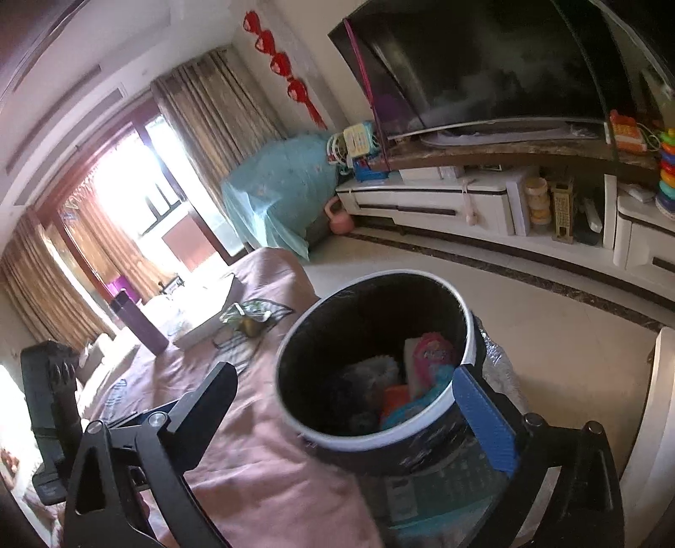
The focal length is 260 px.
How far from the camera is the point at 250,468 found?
199mm

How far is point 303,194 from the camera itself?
63.67 inches

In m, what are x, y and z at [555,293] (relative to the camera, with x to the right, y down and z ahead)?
(0.712, 0.014, 0.651)

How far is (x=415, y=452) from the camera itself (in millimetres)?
172

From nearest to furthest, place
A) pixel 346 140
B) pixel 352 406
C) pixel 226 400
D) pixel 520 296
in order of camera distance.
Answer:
pixel 226 400 → pixel 352 406 → pixel 520 296 → pixel 346 140

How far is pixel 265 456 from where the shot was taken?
0.209 meters

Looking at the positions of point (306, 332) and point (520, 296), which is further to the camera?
point (520, 296)

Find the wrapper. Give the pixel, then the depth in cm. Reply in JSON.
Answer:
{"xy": [249, 316], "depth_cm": 37.4}

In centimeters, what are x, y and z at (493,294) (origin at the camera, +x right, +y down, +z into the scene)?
(53.3, 1.6, 80.9)

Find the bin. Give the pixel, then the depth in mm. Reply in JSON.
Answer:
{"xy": [422, 439], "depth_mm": 163}

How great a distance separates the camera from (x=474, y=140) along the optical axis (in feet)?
2.425

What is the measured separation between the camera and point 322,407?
10.95 inches

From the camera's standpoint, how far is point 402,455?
0.170 metres

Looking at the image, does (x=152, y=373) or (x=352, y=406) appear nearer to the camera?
(x=352, y=406)

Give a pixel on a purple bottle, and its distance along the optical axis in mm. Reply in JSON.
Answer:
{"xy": [139, 325], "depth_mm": 514}

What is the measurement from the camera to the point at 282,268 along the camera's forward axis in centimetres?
61.3

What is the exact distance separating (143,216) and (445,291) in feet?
13.939

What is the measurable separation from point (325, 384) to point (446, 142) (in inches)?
40.16

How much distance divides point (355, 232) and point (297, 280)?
1.313 metres

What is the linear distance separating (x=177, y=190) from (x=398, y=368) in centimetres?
267.0
